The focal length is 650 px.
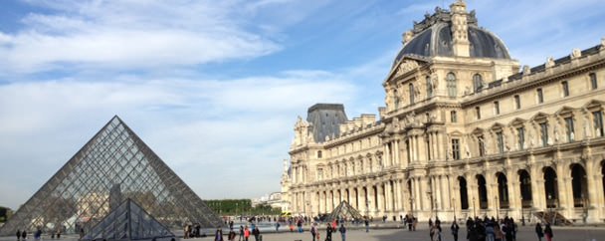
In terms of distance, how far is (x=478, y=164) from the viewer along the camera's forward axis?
164ft

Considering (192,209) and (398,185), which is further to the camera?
(398,185)

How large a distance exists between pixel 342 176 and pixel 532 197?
36.2 metres

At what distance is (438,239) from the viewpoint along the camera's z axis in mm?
28359

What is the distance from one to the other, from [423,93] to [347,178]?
22967 millimetres

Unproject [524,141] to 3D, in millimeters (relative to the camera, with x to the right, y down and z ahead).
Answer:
(15788, 1519, 46406)

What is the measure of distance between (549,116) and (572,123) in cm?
196

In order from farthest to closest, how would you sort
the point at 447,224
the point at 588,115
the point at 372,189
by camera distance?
the point at 372,189 → the point at 447,224 → the point at 588,115

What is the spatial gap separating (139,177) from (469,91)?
90.2ft

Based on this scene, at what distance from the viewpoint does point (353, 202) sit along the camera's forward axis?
7488cm

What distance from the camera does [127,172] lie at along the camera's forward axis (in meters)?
44.2

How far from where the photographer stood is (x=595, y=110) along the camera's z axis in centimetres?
4038

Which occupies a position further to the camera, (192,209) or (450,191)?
(450,191)

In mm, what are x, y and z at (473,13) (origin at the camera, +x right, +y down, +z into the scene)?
(15582, -9767, 59688)

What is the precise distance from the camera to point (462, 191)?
53844 millimetres

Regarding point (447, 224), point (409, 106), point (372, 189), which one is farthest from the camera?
point (372, 189)

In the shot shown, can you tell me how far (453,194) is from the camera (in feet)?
173

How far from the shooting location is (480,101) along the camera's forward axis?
51.7 meters

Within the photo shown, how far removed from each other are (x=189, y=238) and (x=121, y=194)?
26.3ft

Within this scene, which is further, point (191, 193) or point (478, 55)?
point (478, 55)

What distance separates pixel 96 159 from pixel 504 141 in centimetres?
2940

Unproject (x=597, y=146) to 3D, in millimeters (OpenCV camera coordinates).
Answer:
(17687, 1581, 39188)

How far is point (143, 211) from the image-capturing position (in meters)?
35.1
